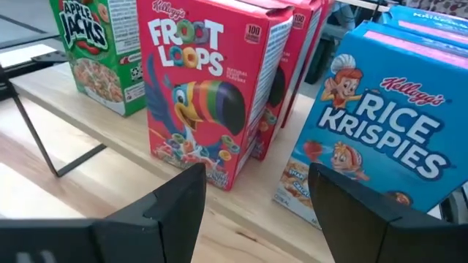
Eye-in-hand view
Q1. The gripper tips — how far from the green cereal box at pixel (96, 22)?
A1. I'd put it at 6.5 inches.

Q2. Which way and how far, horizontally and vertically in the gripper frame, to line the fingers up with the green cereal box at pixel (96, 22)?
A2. Move the gripper 4.5 inches to the left and 2.8 inches up.

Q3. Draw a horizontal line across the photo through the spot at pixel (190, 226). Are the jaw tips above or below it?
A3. The jaw tips appear above the spot at pixel (190, 226) in the photo.

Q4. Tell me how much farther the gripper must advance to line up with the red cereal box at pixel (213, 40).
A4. 1.1 inches from the fingertips.

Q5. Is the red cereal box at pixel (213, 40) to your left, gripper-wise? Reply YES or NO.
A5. YES

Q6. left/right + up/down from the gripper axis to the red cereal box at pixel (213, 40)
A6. The alignment correction needed for the red cereal box at pixel (213, 40) in the gripper frame is 0.9 inches to the left and 2.3 inches up.

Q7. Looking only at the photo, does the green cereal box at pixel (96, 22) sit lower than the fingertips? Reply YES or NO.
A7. NO.

